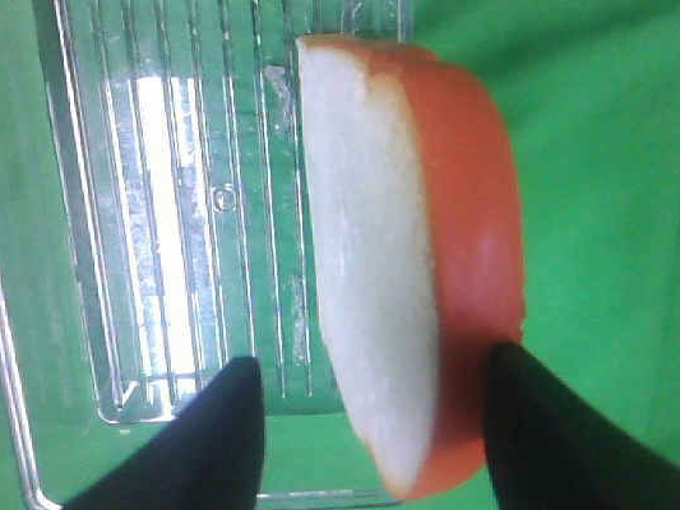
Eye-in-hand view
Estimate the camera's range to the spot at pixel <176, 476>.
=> 7.9 centimeters.
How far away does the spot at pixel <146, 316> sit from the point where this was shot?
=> 25.9 centimeters.
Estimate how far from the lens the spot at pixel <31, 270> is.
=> 25.3 centimeters.
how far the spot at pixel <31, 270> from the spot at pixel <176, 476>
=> 20.1 centimeters.
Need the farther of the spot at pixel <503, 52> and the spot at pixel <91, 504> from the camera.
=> The spot at pixel <503, 52>.
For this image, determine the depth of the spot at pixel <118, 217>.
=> 24.7 centimeters.
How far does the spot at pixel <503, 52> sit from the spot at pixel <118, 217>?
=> 15.7 centimeters.
